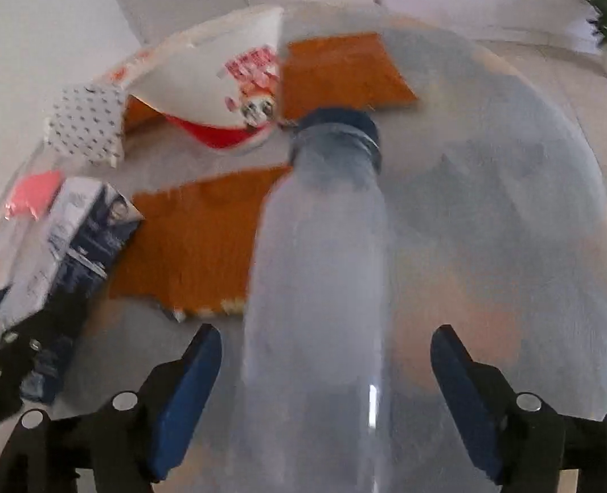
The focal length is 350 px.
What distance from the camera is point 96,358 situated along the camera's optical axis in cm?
15.9

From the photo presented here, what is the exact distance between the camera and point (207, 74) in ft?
0.562

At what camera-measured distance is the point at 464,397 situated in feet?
0.255

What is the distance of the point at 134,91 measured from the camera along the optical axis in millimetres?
170

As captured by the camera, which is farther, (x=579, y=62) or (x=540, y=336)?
(x=579, y=62)

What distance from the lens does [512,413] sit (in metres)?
0.063

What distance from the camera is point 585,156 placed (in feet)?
0.489

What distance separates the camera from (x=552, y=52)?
1.200 meters

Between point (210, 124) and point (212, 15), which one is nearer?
point (210, 124)

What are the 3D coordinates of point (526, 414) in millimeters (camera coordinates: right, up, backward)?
(50, -39, -61)

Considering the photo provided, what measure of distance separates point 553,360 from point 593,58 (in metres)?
1.964

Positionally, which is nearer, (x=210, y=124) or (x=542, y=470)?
(x=542, y=470)

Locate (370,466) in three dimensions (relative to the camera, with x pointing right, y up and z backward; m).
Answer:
(0.022, -0.076, -0.103)

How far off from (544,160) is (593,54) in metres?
1.946

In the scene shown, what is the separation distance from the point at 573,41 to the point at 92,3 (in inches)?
102.76

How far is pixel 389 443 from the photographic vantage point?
11.0 centimetres

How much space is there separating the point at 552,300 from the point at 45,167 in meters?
0.425

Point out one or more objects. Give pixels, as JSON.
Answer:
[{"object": "clear plastic bottle", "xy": [316, 331]}]
